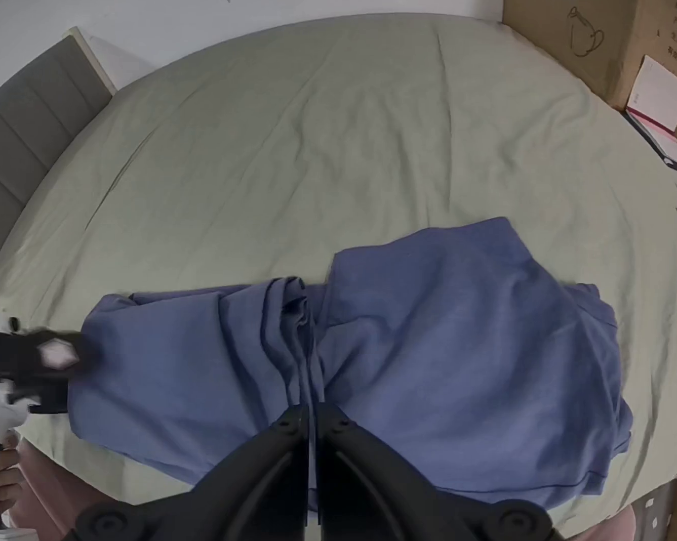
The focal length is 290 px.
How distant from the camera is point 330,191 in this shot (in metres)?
0.266

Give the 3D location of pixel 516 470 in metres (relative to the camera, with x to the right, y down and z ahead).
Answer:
(0.117, 0.122, 0.130)

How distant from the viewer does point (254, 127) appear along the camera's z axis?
34.9 centimetres

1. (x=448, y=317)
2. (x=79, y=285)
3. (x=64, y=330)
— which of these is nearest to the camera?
(x=448, y=317)

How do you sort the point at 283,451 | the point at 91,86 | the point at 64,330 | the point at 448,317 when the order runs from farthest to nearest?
1. the point at 91,86
2. the point at 64,330
3. the point at 448,317
4. the point at 283,451

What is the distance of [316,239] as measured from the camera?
0.785 feet

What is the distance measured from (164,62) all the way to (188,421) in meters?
1.235

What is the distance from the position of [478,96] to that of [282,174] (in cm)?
31.0

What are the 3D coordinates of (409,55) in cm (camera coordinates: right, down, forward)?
(14.1, -40.1, 43.6)

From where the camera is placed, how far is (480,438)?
0.454 feet

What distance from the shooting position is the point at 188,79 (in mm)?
557

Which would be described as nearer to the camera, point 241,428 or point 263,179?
point 241,428

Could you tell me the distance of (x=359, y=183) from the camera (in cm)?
26.6

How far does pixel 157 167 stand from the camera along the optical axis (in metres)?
0.347

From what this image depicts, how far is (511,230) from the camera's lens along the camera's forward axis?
0.210 m

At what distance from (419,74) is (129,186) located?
1.570ft

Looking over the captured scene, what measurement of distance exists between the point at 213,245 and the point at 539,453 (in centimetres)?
30.9

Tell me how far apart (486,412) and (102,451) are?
1.004 feet

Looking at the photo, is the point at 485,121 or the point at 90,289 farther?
the point at 485,121

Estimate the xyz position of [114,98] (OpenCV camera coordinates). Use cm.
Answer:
(-83.5, -69.2, 74.9)

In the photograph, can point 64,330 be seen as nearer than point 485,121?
Yes

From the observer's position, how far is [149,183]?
328 millimetres

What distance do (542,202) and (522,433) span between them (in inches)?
8.34
